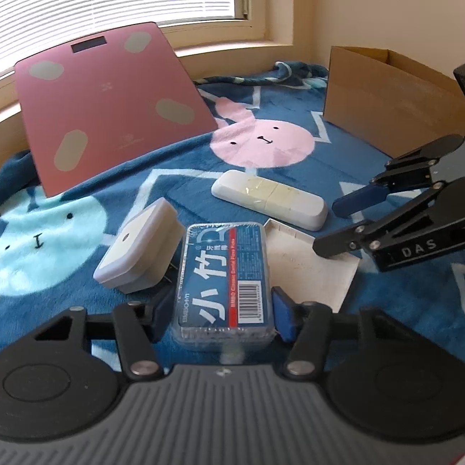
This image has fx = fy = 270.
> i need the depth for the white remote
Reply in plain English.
Roughly 23.7 cm.
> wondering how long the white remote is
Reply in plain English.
It's 11.0 cm long.
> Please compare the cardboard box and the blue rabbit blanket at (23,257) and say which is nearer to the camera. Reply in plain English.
It's the blue rabbit blanket.
